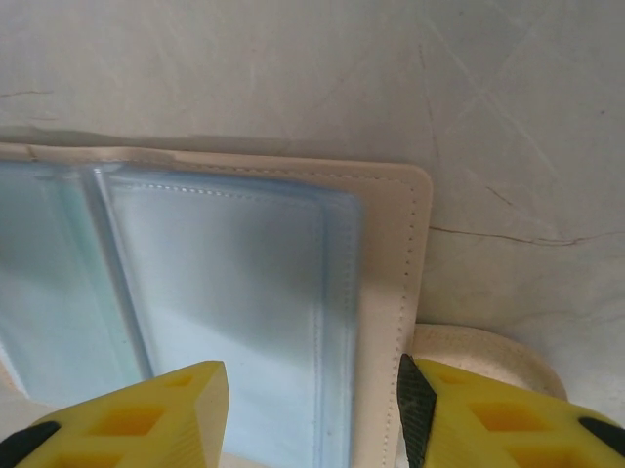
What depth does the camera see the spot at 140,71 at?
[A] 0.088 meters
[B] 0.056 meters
A
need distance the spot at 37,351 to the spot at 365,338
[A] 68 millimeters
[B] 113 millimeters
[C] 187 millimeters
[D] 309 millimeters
B
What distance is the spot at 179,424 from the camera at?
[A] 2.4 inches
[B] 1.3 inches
A
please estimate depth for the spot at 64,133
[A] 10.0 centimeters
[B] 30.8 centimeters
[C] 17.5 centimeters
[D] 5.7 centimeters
A
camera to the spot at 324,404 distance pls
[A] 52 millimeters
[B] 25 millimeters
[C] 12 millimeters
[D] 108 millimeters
D
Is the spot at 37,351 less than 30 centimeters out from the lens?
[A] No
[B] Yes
B
